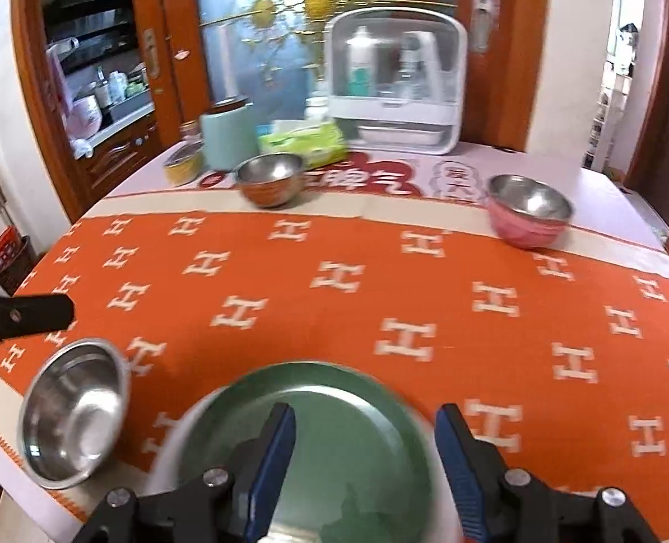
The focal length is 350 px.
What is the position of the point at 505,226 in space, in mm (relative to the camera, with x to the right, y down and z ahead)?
(208, -61, 385)

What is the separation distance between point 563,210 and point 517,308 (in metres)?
0.17

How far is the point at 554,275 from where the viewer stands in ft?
1.19

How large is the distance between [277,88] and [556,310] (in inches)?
31.26

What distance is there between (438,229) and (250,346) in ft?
0.92

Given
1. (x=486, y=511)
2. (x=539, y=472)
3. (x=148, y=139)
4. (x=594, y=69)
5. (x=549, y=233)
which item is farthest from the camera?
(x=148, y=139)

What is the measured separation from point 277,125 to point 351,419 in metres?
0.52

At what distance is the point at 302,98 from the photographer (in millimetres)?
778

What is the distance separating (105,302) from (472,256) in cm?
48.0

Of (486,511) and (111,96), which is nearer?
(486,511)

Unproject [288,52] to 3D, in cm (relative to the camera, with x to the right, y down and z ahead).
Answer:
(-12.3, -54.3, 71.3)

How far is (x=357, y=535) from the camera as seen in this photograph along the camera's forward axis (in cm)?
16.2

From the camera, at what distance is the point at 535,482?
0.197 feet

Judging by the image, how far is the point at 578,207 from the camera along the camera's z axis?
49.1 centimetres

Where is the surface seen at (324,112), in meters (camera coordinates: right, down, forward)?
(-0.027, -0.330, 0.654)

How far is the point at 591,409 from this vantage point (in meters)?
0.23

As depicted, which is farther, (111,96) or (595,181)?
(111,96)

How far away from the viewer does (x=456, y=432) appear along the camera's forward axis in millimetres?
88

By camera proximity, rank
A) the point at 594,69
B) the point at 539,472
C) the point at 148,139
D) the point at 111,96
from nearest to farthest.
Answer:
the point at 539,472 < the point at 594,69 < the point at 111,96 < the point at 148,139

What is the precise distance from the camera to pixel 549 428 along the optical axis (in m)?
0.22

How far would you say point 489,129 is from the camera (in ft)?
2.25

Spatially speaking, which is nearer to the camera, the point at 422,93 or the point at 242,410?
the point at 242,410

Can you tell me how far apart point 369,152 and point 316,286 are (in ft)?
1.29
